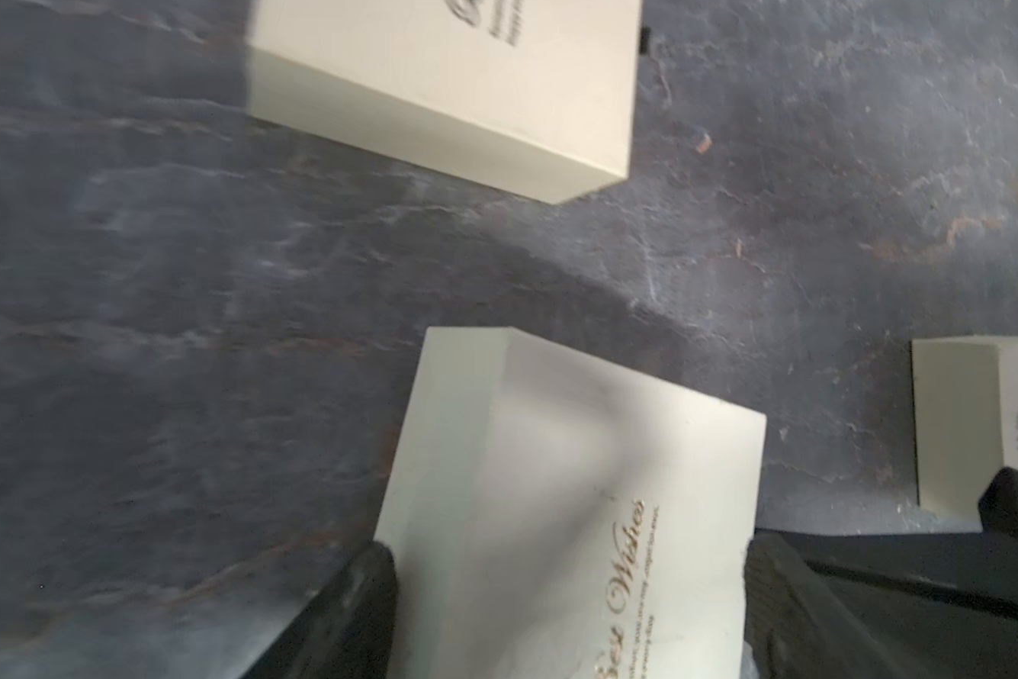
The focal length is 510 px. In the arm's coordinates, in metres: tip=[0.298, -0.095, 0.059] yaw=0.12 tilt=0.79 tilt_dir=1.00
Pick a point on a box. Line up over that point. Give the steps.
Box: at (544, 472)
Where the gripper would land: (561, 566)
Offset right in the picture ≈ -0.003 m
Offset up in the picture ≈ 0.016 m
Picture right, in the arm's axes = (cos(yaw), sin(yaw)) = (cos(0.12), sin(0.12)) = (0.993, 0.120)
Picture up, in the arm's axes = (-sin(yaw), cos(yaw)) = (-0.120, 0.993)
Move = offset right · picture right + offset up · picture up = -0.003 · (0.993, 0.120) + 0.016 · (-0.120, 0.993) = (-0.005, 0.016) m
Goal = tip + move = (0.298, -0.095) + (-0.005, 0.016) = (0.293, -0.079) m
Distance to move = √((-0.005)² + 0.016²) = 0.017 m
Lined up before the move (within 0.02 m)? 0.017 < 0.02, so yes
